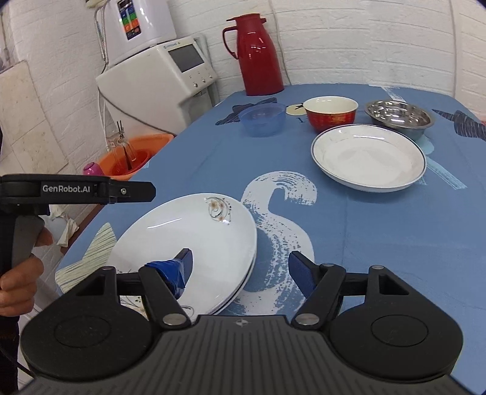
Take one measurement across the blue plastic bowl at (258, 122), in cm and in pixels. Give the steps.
Real span ≈ 8.9 cm
Opposite edges: (241, 122), (285, 118)
Apparent span = sqrt((285 - 241)^2 + (122 - 118)^2) = 44 px
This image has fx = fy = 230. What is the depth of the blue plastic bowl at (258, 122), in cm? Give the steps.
Depth = focal length * real span / apparent span = 230 * 8.9 / 44 = 46.5 cm
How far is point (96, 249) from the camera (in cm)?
30.7
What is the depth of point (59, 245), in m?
0.623
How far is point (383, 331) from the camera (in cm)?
4.5
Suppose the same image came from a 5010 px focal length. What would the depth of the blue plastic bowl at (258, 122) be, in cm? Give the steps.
Depth = focal length * real span / apparent span = 5010 * 8.9 / 44 = 1013.4 cm
